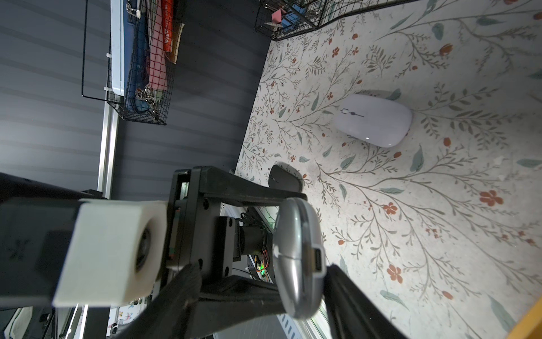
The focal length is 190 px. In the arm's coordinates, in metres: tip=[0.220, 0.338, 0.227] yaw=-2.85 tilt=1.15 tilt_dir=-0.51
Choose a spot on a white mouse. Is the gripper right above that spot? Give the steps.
White mouse: pixel (375, 120)
Where the gripper would land: (263, 274)
Offset right in the image ≈ -0.028 m (as if seen from straight overhead; perspective puts the point's pixel right of the landing spot)
Offset up in the image ≈ 0.146 m
Image right, in the arm's axes = (cos(yaw), sin(yaw)) = (cos(-2.85), sin(-2.85)) = (-0.958, -0.287)
Image up, in the arm's axes = (-sin(yaw), cos(yaw)) = (0.287, -0.958)
Move = offset right × image right + offset up × image up = -0.028 × (-0.958, -0.287) + 0.146 × (0.287, -0.958) = (0.069, -0.132) m
Goal = tip + move = (0.220, 0.338) + (0.069, -0.132) = (0.289, 0.206) m
Length of the move = √(0.069² + (-0.132)²) = 0.149 m
Lined up (within 0.02 m)? 0.149 ≥ 0.02, so no
